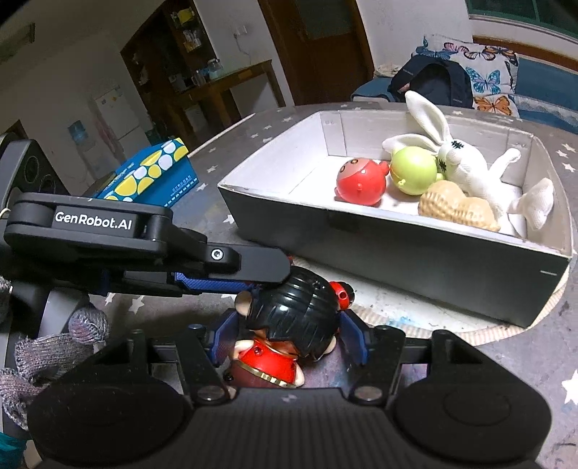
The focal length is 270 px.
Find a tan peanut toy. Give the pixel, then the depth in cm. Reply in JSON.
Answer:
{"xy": [455, 211], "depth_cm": 17.5}

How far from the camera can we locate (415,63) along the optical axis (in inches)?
33.49

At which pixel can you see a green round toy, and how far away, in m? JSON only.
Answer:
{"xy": [414, 170], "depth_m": 0.225}

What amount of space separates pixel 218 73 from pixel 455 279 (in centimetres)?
282.1

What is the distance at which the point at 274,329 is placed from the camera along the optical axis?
0.117m

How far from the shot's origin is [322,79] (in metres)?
2.148

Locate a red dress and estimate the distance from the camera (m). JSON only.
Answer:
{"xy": [265, 362], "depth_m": 0.117}

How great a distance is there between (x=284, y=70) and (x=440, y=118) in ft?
7.843

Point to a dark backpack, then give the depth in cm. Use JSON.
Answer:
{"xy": [430, 79], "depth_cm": 92.1}

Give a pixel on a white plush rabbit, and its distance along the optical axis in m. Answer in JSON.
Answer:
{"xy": [466, 162], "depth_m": 0.199}

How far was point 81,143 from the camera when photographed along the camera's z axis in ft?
9.988

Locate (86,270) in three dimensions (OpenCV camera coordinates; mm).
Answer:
(-107, 11, 113)

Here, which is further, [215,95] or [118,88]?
[118,88]

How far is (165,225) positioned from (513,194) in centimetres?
31.6

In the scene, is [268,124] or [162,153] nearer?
[162,153]

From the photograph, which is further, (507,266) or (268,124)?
(268,124)

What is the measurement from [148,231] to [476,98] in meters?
1.569

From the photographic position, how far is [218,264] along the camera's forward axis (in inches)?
4.70

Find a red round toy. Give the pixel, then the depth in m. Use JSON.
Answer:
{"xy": [361, 182], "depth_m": 0.229}

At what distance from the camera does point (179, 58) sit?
2.867 metres

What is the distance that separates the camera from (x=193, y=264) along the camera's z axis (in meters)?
0.113

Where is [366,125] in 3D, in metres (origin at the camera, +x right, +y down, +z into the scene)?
(0.097, -0.155, 0.300)

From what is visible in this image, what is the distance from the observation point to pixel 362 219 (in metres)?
0.156
